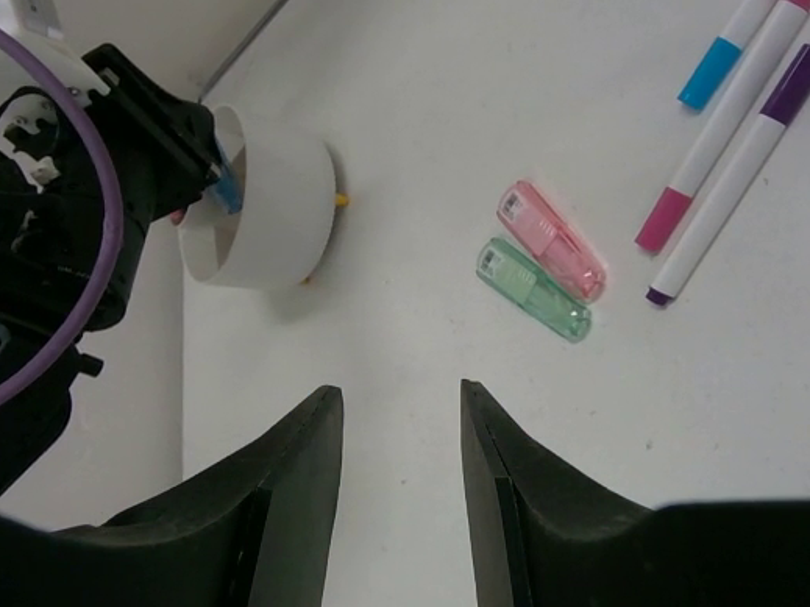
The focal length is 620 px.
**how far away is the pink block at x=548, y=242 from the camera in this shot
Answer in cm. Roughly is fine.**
It's about 34 cm away.

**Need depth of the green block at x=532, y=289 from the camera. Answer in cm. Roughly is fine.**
Roughly 35 cm from the viewpoint.

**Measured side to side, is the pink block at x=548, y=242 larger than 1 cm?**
yes

